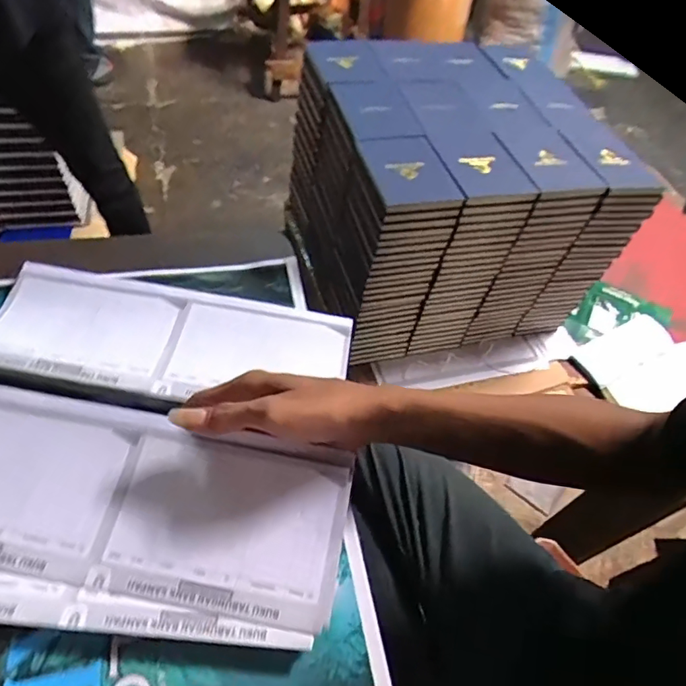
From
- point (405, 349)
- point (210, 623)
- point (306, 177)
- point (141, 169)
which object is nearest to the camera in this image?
point (210, 623)

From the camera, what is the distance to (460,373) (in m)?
1.255

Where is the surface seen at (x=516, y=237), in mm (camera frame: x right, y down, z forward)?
(353, -216, 1052)

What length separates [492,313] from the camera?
1.262m

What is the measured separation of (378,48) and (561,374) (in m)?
0.899

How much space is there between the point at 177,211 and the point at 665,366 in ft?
4.955

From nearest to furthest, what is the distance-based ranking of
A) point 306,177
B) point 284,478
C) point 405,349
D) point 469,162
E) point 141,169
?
point 284,478 → point 469,162 → point 405,349 → point 306,177 → point 141,169

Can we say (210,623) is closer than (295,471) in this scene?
Yes

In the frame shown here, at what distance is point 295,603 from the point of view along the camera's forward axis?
1.094 feet

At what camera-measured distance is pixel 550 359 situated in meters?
1.334

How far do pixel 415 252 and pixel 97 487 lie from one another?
2.570 feet

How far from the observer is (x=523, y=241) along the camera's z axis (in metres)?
1.067

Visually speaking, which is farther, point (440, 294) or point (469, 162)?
point (440, 294)

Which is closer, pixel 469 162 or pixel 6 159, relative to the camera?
pixel 469 162

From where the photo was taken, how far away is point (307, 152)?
1392 mm

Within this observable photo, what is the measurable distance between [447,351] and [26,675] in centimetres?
112.0

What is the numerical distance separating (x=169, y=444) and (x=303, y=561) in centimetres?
12.6

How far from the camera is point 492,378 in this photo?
1.287 meters

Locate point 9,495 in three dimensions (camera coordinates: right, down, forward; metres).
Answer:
(-0.228, 0.104, 0.353)

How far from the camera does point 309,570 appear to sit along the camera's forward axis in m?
0.344

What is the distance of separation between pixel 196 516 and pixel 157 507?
0.093 feet

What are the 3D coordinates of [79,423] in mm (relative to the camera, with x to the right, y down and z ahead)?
(-193, 59, 379)

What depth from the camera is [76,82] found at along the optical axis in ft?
3.174
